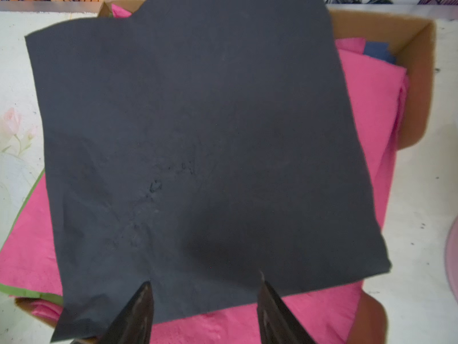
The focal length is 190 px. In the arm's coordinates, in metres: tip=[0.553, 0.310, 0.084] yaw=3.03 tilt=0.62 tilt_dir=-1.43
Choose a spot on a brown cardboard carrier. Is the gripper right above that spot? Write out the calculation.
Brown cardboard carrier: at (409, 32)
Where the gripper would land: (212, 275)
Gap right in the image ~ 0.115 m
Gap up in the image ~ 0.133 m
Image right, in the arm's axes = (cos(yaw), sin(yaw)) = (cos(3.03), sin(3.03)) = (-0.994, 0.111)
Image up, in the arm's axes = (-sin(yaw), cos(yaw)) = (-0.111, -0.994)
Move = gap right * image right + gap up * image up = 0.115 * (-0.994, 0.111) + 0.133 * (-0.111, -0.994) = (-0.129, -0.119) m
Goal = tip + move = (0.553, 0.310) + (-0.129, -0.119) = (0.424, 0.191) m
Distance to move = sqrt((-0.129)**2 + (-0.119)**2) = 0.176 m
Lined up (within 0.02 m)? 0.176 >= 0.02, so no
